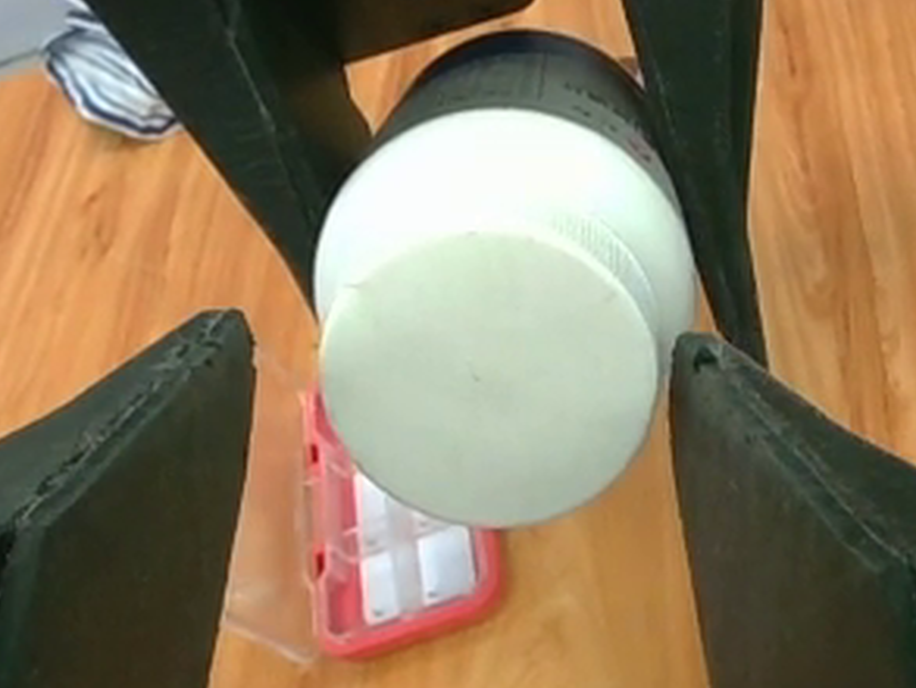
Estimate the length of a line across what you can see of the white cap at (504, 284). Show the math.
Real span ≈ 5.0 cm
Endpoints: (416, 509), (568, 122)
Span in pixels = √((568 − 416)² + (509 − 122)²) = 416 px
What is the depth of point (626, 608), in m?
0.375
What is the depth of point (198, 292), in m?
0.562
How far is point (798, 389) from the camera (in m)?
0.397
